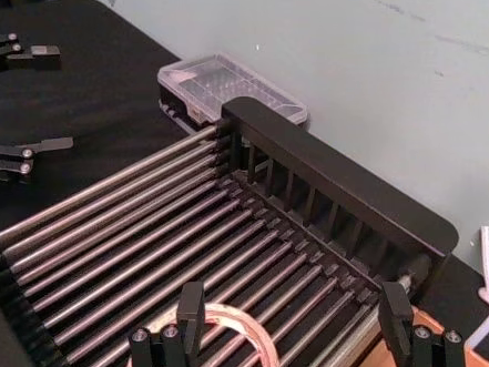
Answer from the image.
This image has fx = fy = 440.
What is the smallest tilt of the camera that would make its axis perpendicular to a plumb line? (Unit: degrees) approximately 43 deg
